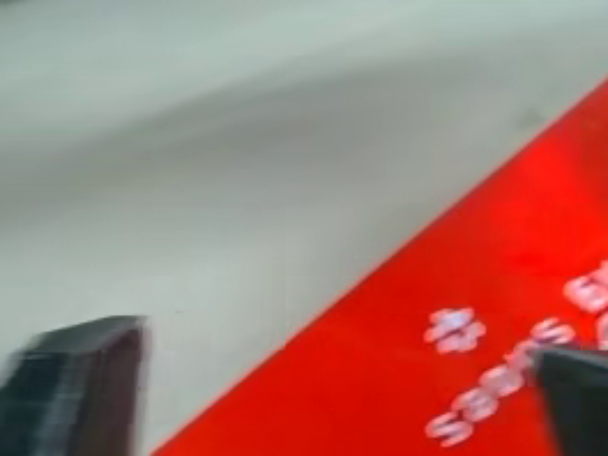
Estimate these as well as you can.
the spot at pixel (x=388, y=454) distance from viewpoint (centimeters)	18.0
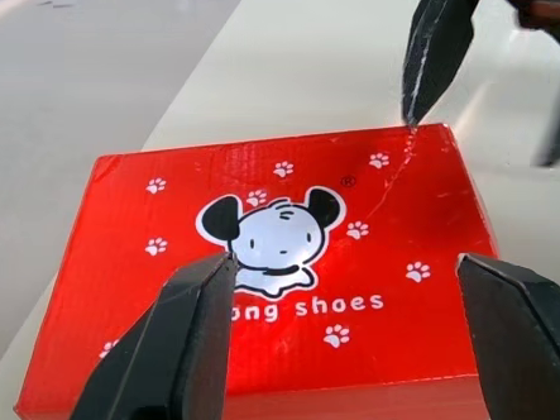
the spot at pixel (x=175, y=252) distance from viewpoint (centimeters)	24.6
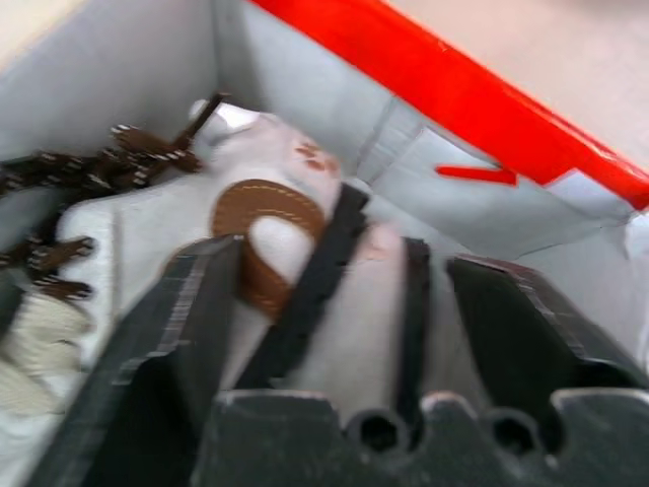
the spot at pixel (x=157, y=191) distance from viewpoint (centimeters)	10.8
